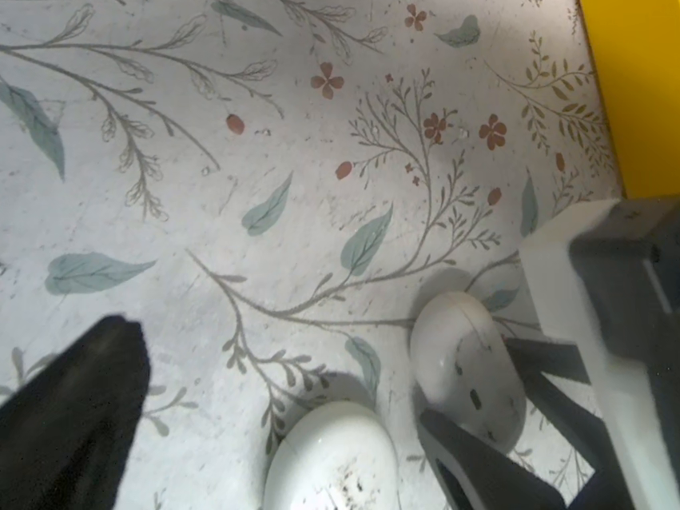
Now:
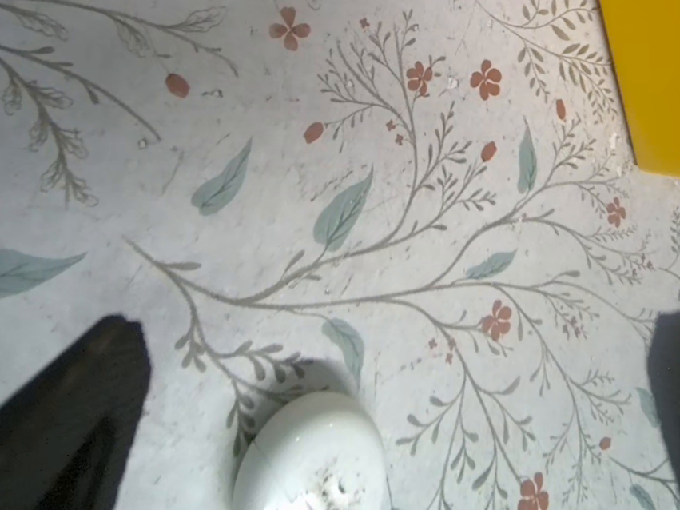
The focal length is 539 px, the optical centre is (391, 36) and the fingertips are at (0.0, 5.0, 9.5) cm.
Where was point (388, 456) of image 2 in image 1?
[400, 469]
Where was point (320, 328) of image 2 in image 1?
[343, 345]
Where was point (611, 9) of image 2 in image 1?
[606, 73]
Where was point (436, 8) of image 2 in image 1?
[450, 67]
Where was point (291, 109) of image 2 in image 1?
[325, 149]
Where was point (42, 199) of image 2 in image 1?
[126, 212]
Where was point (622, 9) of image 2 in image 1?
[615, 73]
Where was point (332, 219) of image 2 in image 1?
[357, 247]
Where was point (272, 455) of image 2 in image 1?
[299, 453]
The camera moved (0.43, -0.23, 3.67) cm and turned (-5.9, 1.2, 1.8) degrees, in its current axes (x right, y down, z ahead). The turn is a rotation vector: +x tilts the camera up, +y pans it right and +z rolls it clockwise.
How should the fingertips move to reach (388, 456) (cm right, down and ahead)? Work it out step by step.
Same point in image 1: (400, 469)
Lens distortion: small
With the camera's turn undone = (400, 469) rotated by (5.9, -1.2, -1.8) degrees = (400, 384)
Shift in y = 384 − 456 = -72 px
Pixels from centre = 384 − 36 = 348 px
Depth = (focal length × move down − pixels from centre × move ahead) ÷ shift = (539 × (-0.23) − 348 × 3.67) ÷ (-72) = (-123.97 − 1277.16) ÷ (-72) = -1401.13 ÷ (-72) = 19.5 cm
Right of the camera ≈ -0.1 cm
Down from the camera ≈ 14.3 cm
Offset = (right, down, depth) − fingertips = (-0.1, 14.3, 19.5) − (0.0, 5.0, 9.5) = (-0.1, 9.3, 10.0) cm
If I closed now, would that point be between the fingertips? no
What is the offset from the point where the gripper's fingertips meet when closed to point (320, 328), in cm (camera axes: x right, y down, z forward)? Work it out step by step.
Same point in image 1: (343, 345)
Lens distortion: small
With the camera's turn undone = (343, 345) rotated by (5.9, -1.2, -1.8) degrees = (343, 277)
Shift in y = 277 − 328 = -51 px
Pixels from centre = 277 − 36 = 241 px
Depth = (focal length × move down − pixels from centre × move ahead) ÷ shift = (539 × (-0.23) − 241 × 3.67) ÷ (-51) = (-123.97 − 884.47) ÷ (-51) = -1008.44 ÷ (-51) = 19.8 cm
Right of the camera ≈ -2.6 cm
Down from the camera ≈ 10.1 cm
Offset = (right, down, depth) − fingertips = (-2.6, 10.1, 19.8) − (0.0, 5.0, 9.5) = (-2.6, 5.1, 10.3) cm
If I closed now, would that point be between the fingertips? no
